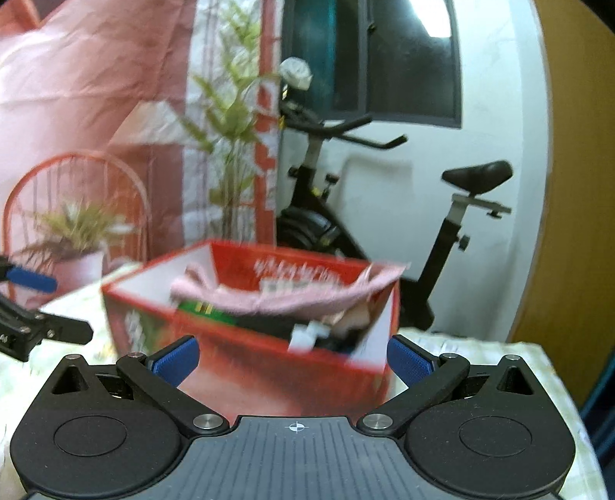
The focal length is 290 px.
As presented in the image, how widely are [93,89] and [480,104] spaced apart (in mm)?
1313

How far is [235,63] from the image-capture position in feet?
2.557

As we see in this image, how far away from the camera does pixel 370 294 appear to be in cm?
31.9

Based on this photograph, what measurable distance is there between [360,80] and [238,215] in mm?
991

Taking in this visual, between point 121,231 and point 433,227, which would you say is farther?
point 433,227

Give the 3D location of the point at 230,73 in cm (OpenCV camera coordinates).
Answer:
(-23.8, -57.3, 78.0)

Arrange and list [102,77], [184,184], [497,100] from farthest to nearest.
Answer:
1. [497,100]
2. [184,184]
3. [102,77]

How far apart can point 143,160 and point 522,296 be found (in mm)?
989

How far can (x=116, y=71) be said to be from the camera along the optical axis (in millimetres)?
492

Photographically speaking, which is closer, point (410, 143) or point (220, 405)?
point (220, 405)

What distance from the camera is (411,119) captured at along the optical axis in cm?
117.3

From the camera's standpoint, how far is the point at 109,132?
1.748 feet

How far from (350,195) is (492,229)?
2.197 feet

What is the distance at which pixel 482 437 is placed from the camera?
0.042m

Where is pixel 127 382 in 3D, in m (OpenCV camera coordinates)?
(-0.053, 0.039, 0.066)

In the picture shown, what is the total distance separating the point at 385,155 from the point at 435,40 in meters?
0.710

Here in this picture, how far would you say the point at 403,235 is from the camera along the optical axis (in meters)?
1.224

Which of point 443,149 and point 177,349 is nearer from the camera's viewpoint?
point 177,349

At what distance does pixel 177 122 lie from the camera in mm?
687

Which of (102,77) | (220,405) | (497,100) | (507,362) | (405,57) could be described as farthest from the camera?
(405,57)

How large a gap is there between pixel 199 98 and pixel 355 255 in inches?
30.04

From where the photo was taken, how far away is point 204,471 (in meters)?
0.038

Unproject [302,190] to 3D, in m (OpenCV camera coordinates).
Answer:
(-0.019, -0.237, 1.142)
